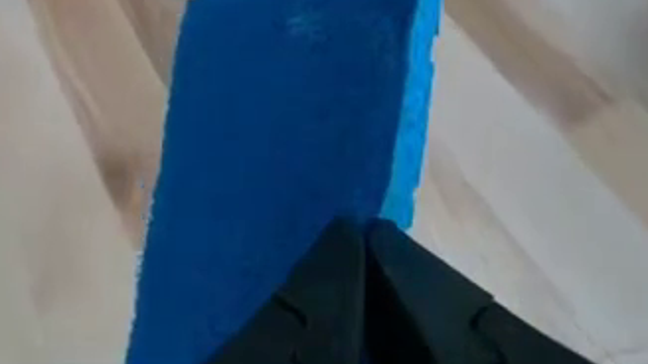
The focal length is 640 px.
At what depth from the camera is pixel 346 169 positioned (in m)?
0.112

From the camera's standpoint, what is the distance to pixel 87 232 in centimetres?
27.1

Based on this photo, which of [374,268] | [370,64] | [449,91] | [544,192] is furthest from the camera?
[449,91]

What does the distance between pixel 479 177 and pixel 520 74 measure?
0.182 feet

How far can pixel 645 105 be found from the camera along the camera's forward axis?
27.4 centimetres

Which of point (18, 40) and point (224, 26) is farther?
point (18, 40)

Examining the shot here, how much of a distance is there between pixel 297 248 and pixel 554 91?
0.666 ft

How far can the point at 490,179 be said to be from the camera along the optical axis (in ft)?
0.871

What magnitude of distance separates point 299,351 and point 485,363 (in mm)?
18

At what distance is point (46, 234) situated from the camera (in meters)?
0.272

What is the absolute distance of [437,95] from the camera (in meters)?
0.285

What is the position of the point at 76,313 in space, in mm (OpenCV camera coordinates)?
(-98, 52, 255)

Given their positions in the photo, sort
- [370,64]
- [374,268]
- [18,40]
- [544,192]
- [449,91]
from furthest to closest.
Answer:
[18,40] → [449,91] → [544,192] → [370,64] → [374,268]

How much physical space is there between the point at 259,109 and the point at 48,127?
0.683 feet

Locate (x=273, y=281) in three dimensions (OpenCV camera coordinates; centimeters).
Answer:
(-0.9, 1.8, 11.6)

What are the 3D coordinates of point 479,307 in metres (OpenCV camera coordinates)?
(0.018, 0.014, 0.075)

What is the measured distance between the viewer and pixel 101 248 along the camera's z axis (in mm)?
267

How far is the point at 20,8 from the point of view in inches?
13.16

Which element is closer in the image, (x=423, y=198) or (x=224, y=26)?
(x=224, y=26)

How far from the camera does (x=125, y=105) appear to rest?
0.299 meters

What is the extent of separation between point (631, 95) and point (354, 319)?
0.811 ft

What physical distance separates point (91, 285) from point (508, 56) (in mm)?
206

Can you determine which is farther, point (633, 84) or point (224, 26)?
point (633, 84)
